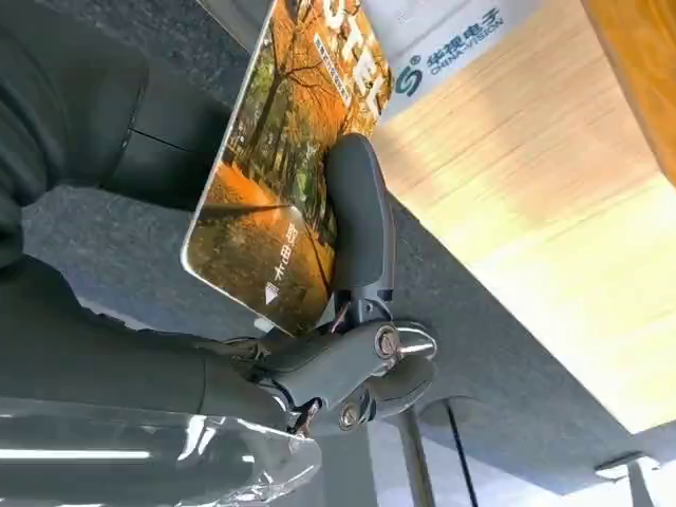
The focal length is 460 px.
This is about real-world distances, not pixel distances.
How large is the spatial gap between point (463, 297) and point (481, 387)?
673 millimetres

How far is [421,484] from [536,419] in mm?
1254

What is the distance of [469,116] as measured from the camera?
18.6 centimetres

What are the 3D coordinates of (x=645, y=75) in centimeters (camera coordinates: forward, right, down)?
(14.0, 9.5, -5.5)

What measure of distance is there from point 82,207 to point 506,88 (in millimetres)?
1100

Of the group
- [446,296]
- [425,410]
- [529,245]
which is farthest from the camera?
[425,410]

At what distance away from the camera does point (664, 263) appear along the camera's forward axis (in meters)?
0.270

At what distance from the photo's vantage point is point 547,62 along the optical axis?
171 mm

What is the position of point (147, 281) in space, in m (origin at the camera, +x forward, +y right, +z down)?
(1.259, -0.526, 0.077)

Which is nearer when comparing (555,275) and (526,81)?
(526,81)

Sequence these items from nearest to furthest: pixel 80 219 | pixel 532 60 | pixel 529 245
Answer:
pixel 532 60 < pixel 529 245 < pixel 80 219

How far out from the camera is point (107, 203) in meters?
1.057

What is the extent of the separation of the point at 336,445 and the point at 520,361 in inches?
42.56

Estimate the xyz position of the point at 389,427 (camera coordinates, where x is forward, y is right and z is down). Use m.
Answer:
(2.187, 0.246, 0.836)

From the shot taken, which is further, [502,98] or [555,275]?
[555,275]

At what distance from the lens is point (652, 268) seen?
0.272 metres

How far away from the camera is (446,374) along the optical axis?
73.19 inches

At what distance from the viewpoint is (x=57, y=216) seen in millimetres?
1064

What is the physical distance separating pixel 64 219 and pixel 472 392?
1.692 meters

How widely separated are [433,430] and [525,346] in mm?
732

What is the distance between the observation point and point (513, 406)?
2.153m

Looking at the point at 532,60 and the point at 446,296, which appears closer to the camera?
the point at 532,60

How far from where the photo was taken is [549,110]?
0.613 feet
